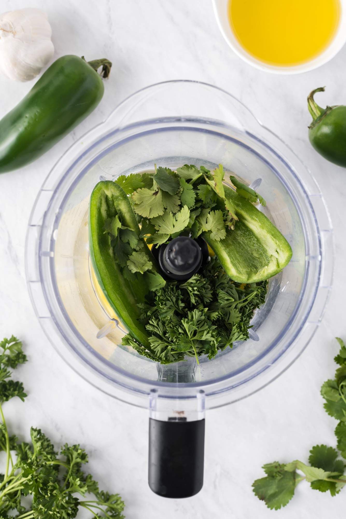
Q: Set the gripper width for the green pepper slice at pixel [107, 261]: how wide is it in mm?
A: 31 millimetres
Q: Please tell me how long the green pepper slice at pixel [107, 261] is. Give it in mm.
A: 91 millimetres
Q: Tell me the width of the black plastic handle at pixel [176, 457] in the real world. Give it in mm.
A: 28 millimetres
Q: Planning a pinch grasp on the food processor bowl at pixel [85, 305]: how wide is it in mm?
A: 174 millimetres
